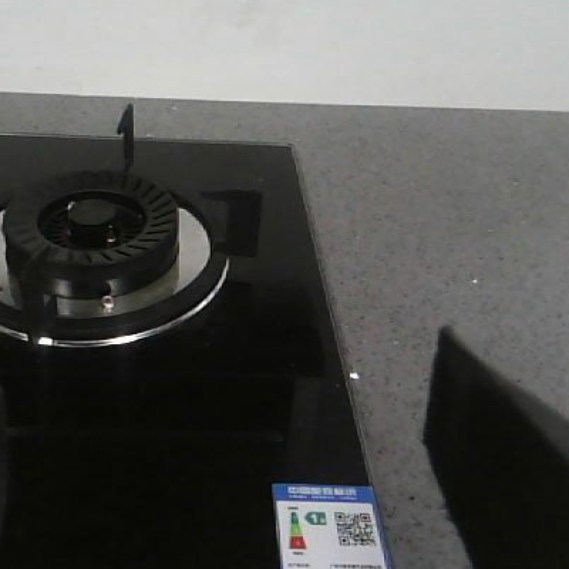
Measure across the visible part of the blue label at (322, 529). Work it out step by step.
Actual span ≈ 4.5 cm
Edge pixels: (276, 529), (381, 529)
Span in pixels = 381 - 276 = 105 px
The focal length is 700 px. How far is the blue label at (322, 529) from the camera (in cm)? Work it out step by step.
Depth = focal length * actual span / span in pixels = 700 * 4.5 / 105 = 30.0 cm
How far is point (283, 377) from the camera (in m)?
0.375
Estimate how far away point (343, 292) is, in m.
0.448
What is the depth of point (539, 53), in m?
0.679
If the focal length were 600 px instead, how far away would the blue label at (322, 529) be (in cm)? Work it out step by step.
Depth = focal length * actual span / span in pixels = 600 * 4.5 / 105 = 25.7 cm
